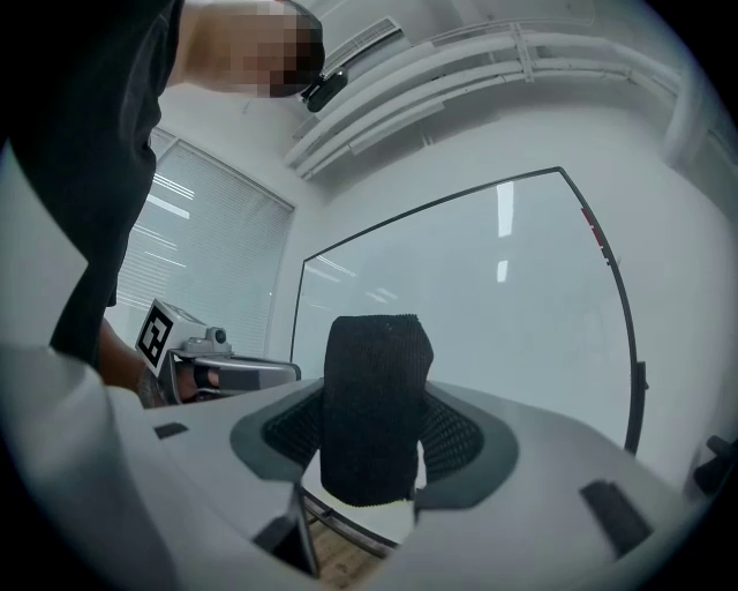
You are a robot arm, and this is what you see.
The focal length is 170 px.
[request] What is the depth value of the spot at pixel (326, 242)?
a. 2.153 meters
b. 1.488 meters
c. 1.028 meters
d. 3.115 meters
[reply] b. 1.488 meters
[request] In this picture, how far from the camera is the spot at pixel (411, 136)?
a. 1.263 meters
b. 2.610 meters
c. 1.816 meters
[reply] a. 1.263 meters
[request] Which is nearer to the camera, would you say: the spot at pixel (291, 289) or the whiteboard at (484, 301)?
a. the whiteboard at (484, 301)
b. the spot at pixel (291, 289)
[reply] a. the whiteboard at (484, 301)
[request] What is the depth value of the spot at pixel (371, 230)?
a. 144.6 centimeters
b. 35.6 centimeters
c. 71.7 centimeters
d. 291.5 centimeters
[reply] c. 71.7 centimeters
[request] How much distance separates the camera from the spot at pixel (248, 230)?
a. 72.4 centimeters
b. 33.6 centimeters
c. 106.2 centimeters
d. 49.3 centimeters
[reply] c. 106.2 centimeters
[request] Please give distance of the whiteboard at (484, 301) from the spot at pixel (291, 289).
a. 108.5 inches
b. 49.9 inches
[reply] b. 49.9 inches
